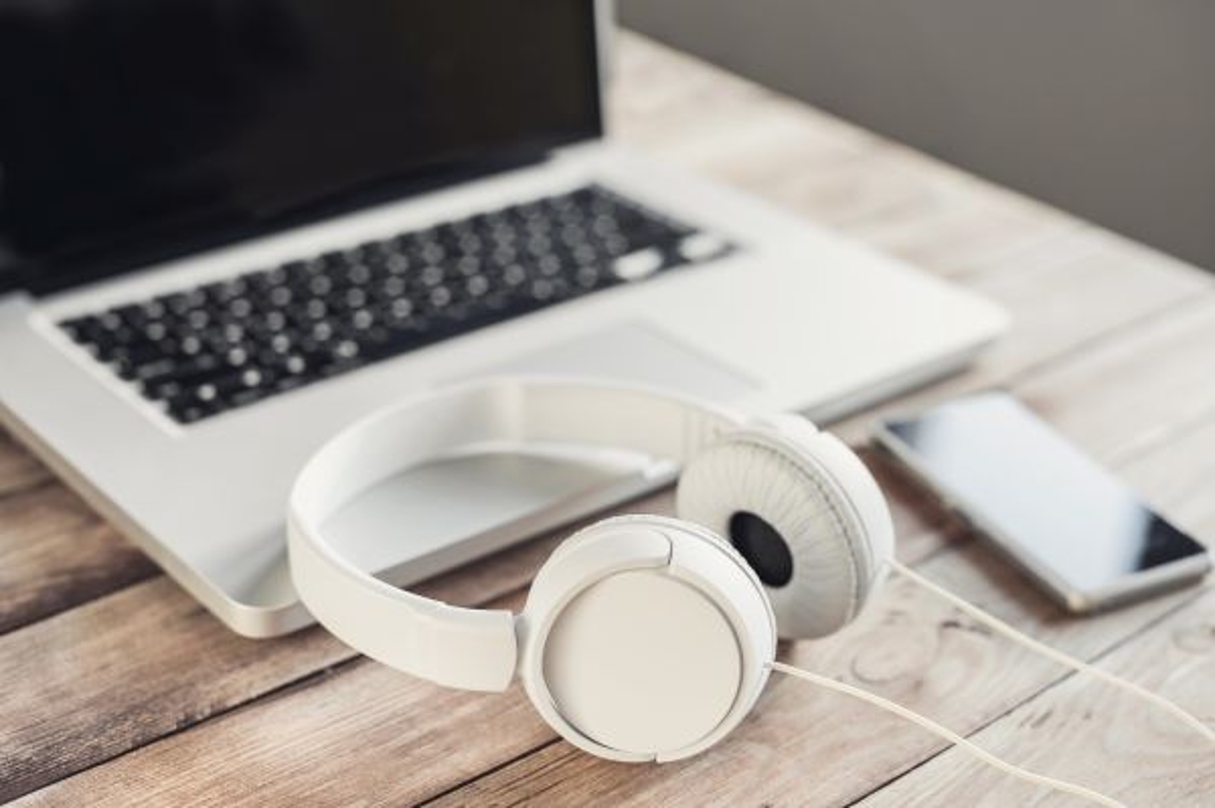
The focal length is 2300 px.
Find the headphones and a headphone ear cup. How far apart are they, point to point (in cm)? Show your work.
Headphones: pixel (616, 578), depth ≈ 60.3 cm
Headphone ear cup: pixel (794, 519), depth ≈ 64.7 cm
Gap across the image ≈ 5.2 cm
Depth gap = 64.7 - 60.3 = 4.4 cm
Distance = √(gap across the image² + depth gap²) = √(5.2² + 4.4²) = 6.8 cm
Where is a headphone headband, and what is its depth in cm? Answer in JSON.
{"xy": [438, 436], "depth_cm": 72.7}
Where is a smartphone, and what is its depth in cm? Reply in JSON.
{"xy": [1045, 501], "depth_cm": 74.0}
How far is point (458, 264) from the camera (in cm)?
85.6
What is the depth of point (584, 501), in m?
0.732
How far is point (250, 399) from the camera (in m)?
0.765
